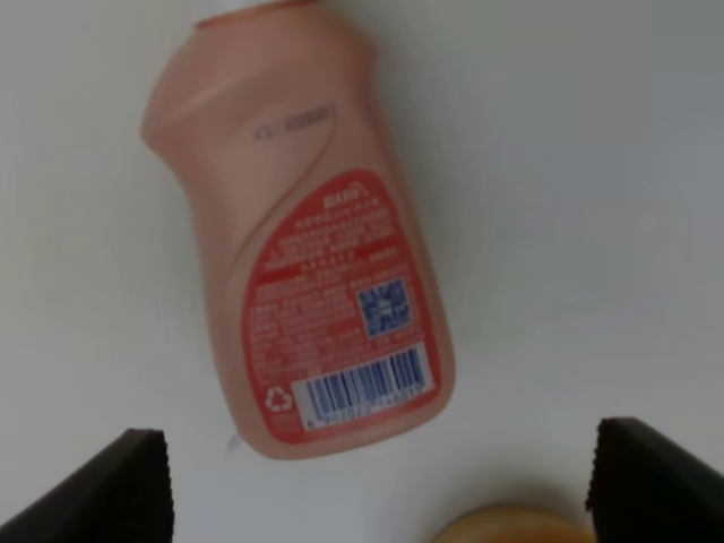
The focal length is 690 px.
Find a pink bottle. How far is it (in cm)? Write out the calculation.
Position in the image: (307, 259)
Edges: (199, 245), (407, 190)
Size in pixels = sqrt((407 - 199)^2 + (245 - 190)^2) = 215 px
Real size ≈ 4.5 cm
Distance = focal length * real size / size in pixels = 690 * 4.5 / 215 = 14.4 cm
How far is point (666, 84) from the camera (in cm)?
18.4
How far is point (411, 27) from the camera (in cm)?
17.1
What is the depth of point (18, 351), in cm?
17.7
